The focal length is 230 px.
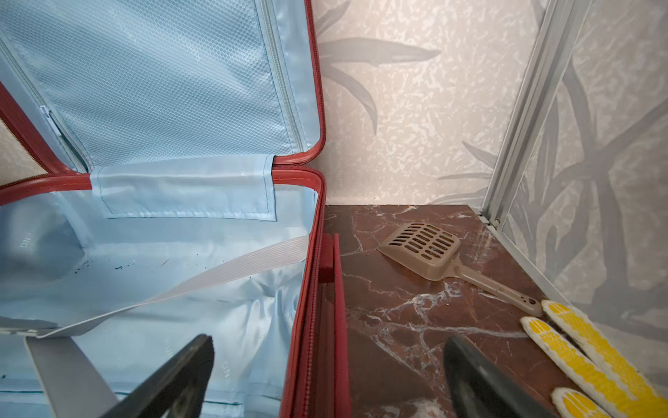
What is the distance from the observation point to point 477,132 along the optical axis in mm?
421

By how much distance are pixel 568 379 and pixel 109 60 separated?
555mm

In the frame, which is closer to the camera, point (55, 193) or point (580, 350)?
point (580, 350)

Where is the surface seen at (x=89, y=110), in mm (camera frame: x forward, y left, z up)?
(302, 305, 120)

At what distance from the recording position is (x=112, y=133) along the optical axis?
31.7 cm

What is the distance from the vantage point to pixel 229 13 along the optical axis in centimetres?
22.8

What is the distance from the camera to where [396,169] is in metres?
0.46

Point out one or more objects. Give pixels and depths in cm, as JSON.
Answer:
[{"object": "glove", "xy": [569, 351], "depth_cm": 22.4}, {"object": "scoop", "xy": [419, 249], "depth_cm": 32.4}]

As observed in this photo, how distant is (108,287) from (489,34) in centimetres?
64.0

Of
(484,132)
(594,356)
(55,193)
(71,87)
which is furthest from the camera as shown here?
(484,132)

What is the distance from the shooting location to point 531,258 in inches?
15.85

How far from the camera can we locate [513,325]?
25.5cm

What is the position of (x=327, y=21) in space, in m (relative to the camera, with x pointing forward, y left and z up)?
(0.364, -0.002, 0.274)

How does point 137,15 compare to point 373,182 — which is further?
point 373,182

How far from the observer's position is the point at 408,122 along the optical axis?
423mm

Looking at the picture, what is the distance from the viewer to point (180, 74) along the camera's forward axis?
264mm

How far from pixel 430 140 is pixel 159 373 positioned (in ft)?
1.53

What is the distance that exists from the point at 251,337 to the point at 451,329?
0.22 metres
